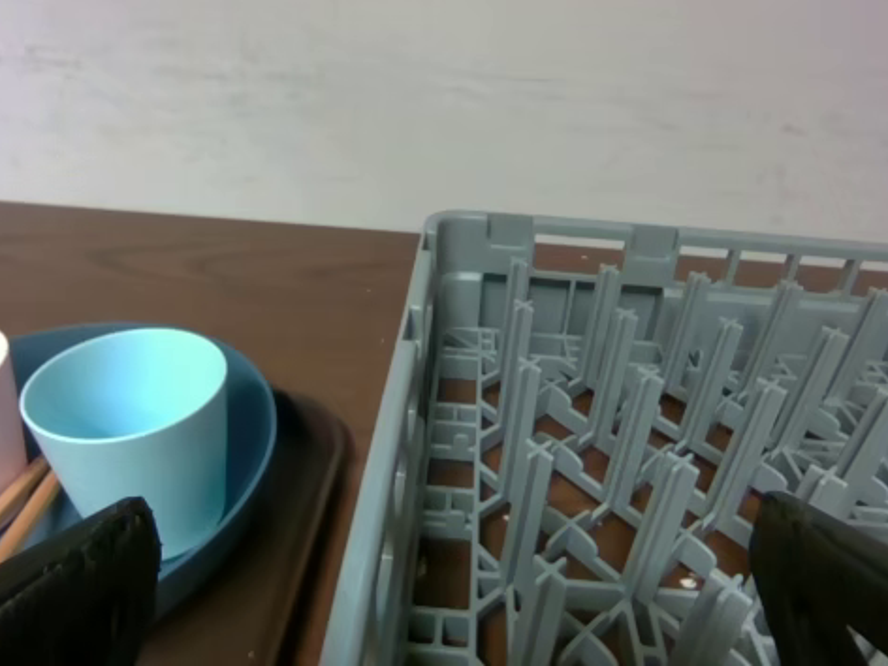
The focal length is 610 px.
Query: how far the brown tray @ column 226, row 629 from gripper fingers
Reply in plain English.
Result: From the fingertips, the distance to the brown tray comes to 195 millimeters.
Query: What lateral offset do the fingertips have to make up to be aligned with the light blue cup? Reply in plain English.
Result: The TCP must translate sideways to align with the light blue cup, by 147 millimeters to the left.
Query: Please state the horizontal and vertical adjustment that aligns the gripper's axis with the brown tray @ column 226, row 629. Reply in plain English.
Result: The sideways and vertical offset from the gripper's axis to the brown tray @ column 226, row 629 is 87 millimeters to the left and 143 millimeters down.
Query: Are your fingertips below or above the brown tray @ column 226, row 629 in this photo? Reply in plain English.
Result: In the photo, the fingertips are above the brown tray @ column 226, row 629.
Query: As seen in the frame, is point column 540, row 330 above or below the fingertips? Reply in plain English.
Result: Point column 540, row 330 appears above the fingertips in the frame.
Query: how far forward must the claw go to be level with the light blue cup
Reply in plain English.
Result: The approach depth from the fingertips to the light blue cup is about 166 millimeters.
